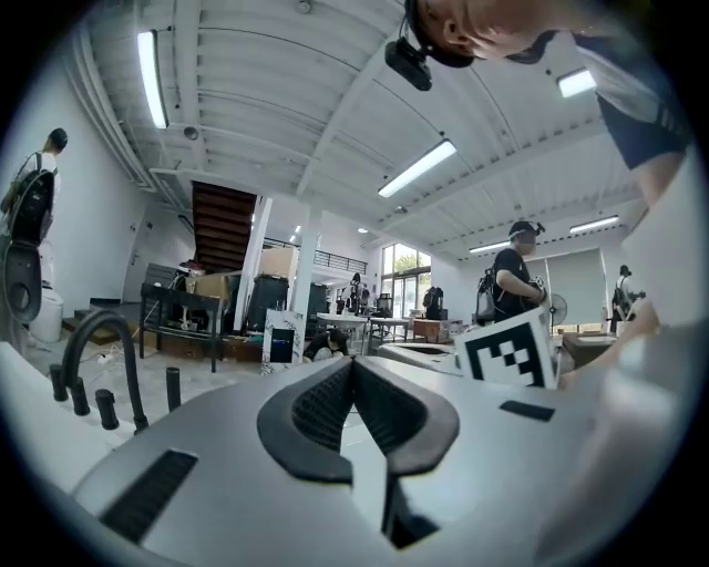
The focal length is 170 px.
- How far off is the point at column 319, row 138 from whoever took this picture in m? Digits only.
= 1.67
- Find the distance between the staircase at column 221, row 227 and the camera. Report lengths in m. Digits only.
= 2.80
- Depth to the point at column 394, row 274, please. Report lengths in m. Digits only.
= 5.60
- how far apart the point at column 440, row 311 and the staircase at column 221, row 227
Report lengths in m. Digits only.
= 5.97
- What's the z-distance of the point at column 256, row 349 from the camera in m? Digits only.
= 2.06
- Estimate depth: the point at column 440, row 311. Report lengths in m. Digits only.
= 4.65
